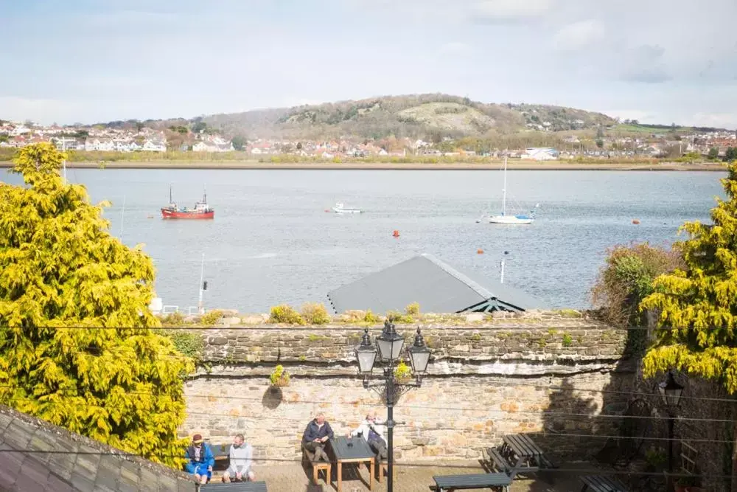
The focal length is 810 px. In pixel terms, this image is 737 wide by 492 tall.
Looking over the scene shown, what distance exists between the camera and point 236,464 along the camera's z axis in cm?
1359

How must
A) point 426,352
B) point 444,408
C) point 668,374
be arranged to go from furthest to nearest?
point 444,408 > point 668,374 > point 426,352

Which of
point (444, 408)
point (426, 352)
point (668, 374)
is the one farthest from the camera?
point (444, 408)

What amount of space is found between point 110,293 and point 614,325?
30.3ft

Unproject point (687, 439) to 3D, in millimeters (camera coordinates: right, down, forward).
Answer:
(5117, 3111, 13000)

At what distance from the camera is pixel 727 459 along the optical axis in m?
12.2

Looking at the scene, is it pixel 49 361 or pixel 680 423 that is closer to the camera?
pixel 49 361

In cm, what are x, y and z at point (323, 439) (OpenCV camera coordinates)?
(-78, 333, 1395)

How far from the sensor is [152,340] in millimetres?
11953

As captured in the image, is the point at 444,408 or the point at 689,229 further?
the point at 444,408

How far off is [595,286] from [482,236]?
56.5 m

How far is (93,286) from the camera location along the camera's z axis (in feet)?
36.9

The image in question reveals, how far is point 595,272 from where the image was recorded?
5059 cm

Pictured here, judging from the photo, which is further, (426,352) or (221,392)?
(221,392)

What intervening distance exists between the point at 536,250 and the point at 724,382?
53.7m

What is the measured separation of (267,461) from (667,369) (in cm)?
711

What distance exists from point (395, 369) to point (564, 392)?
3.27m

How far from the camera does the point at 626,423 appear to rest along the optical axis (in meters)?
15.1

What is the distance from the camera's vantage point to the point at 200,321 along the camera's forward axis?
1548 cm

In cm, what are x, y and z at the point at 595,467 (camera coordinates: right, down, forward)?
(417, 406, 1487)

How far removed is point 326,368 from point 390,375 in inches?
188

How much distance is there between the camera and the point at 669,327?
11.4 metres

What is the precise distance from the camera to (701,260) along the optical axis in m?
11.7
